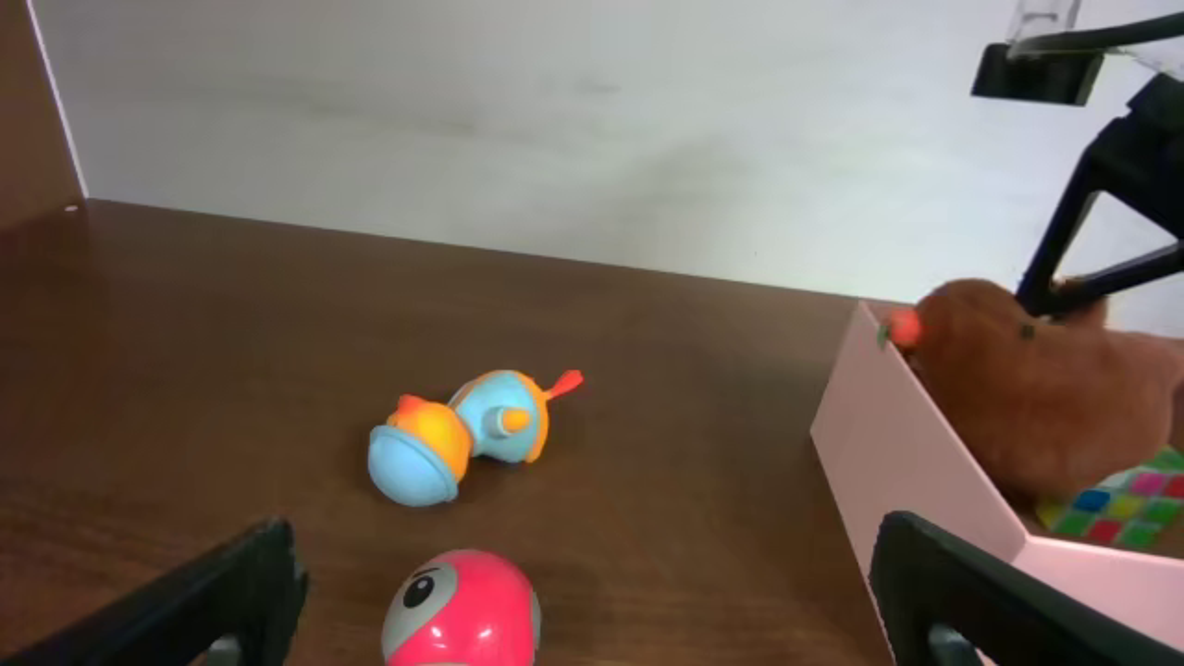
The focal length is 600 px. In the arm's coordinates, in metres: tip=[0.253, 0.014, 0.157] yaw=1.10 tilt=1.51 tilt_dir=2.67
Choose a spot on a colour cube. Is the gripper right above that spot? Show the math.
Colour cube: at (1120, 515)
Where the gripper would land: below the picture
Error right in the picture ≈ 0.315 m
Error up in the picture ≈ 0.177 m
Picture right, in the arm's axes = (cos(yaw), sin(yaw)) = (cos(1.10), sin(1.10)) = (0.454, 0.891)
Picture up, in the arm's axes = (-sin(yaw), cos(yaw)) = (-0.891, 0.454)
Move = error right · picture right + error up · picture up = 0.315 · (0.454, 0.891) + 0.177 · (-0.891, 0.454) = (-0.015, 0.361) m
Goal = tip + move = (0.253, 0.014) + (-0.015, 0.361) = (0.238, 0.375) m
Distance to move = √((-0.015)² + 0.361²) = 0.361 m
Lined up (within 0.02 m)? 0.361 ≥ 0.02, so no
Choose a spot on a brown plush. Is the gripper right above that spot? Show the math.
Brown plush: at (1059, 394)
Where the gripper would land: below the picture
Error right in the picture ≈ 0.242 m
Error up in the picture ≈ 0.179 m
Picture right, in the arm's axes = (cos(yaw), sin(yaw)) = (cos(1.10), sin(1.10)) = (0.454, 0.891)
Picture up, in the arm's axes = (-sin(yaw), cos(yaw)) = (-0.891, 0.454)
Move = error right · picture right + error up · picture up = 0.242 · (0.454, 0.891) + 0.179 · (-0.891, 0.454) = (-0.050, 0.297) m
Goal = tip + move = (0.253, 0.014) + (-0.050, 0.297) = (0.203, 0.311) m
Distance to move = √((-0.050)² + 0.297²) = 0.301 m
Lined up (within 0.02 m)? 0.301 ≥ 0.02, so no
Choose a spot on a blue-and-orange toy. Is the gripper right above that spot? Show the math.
Blue-and-orange toy: at (491, 424)
Where the gripper would land: below the picture
Error right in the picture ≈ -0.040 m
Error up in the picture ≈ 0.196 m
Picture right, in the arm's axes = (cos(yaw), sin(yaw)) = (cos(1.10), sin(1.10)) = (0.454, 0.891)
Picture up, in the arm's axes = (-sin(yaw), cos(yaw)) = (-0.891, 0.454)
Move = error right · picture right + error up · picture up = -0.040 · (0.454, 0.891) + 0.196 · (-0.891, 0.454) = (-0.193, 0.053) m
Goal = tip + move = (0.253, 0.014) + (-0.193, 0.053) = (0.060, 0.067) m
Distance to move = √((-0.193)² + 0.053²) = 0.200 m
Lined up (within 0.02 m)? 0.200 ≥ 0.02, so no
